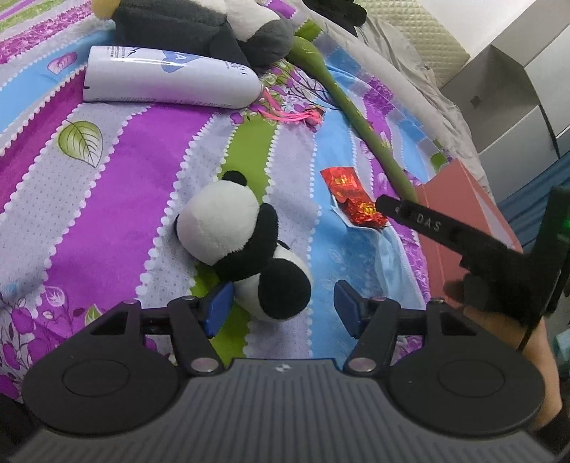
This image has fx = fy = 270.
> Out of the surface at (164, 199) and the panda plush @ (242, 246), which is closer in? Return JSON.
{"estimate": "panda plush @ (242, 246)"}
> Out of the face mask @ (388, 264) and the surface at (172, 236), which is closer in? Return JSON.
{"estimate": "surface at (172, 236)"}
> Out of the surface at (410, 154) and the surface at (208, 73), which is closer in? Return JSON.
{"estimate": "surface at (208, 73)"}
